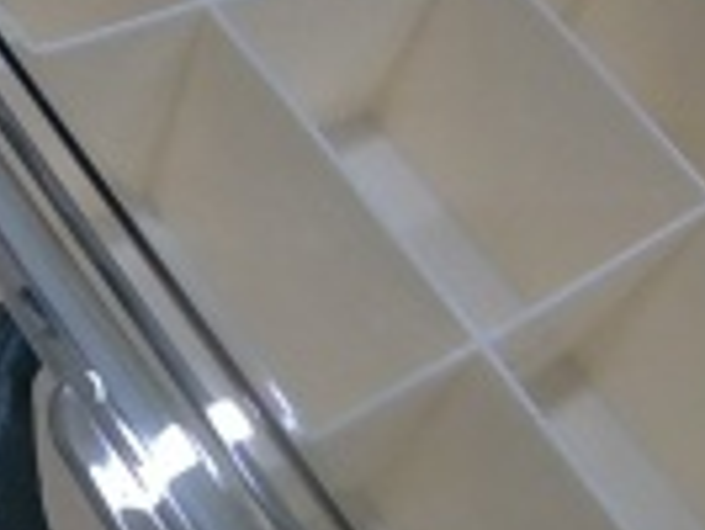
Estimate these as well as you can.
the surface at (241, 124) depth = 6.7 inches
the surface at (495, 129) depth = 8.3 inches
the lid at (644, 145) depth = 7.5 inches
the surface at (686, 135) depth = 9.8 inches
